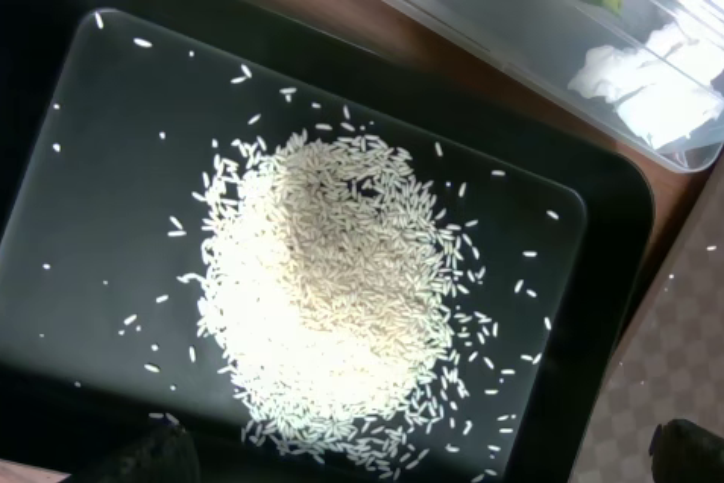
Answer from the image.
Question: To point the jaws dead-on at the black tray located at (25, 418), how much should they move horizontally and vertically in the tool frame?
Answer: 0.162 meters to the left, 0.069 meters down

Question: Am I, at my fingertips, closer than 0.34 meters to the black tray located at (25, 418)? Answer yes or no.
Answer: yes

